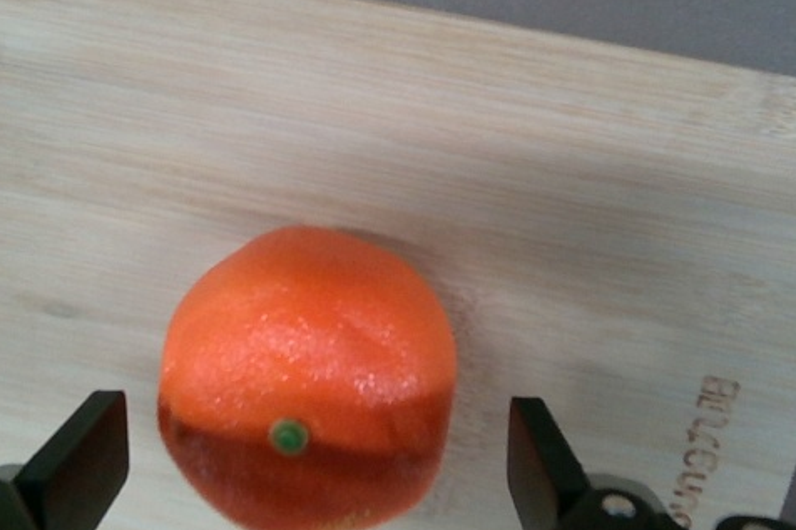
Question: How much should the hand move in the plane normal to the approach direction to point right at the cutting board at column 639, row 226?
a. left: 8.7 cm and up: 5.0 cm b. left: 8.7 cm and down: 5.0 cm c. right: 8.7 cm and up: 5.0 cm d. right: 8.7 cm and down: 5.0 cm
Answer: c

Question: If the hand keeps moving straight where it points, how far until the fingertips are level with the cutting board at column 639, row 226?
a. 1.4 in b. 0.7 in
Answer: b

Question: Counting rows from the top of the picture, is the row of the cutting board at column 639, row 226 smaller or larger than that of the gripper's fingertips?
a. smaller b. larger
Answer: a

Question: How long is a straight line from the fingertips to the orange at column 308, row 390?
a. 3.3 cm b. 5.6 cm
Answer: a

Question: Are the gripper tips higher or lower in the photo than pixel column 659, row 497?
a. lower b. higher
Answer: b

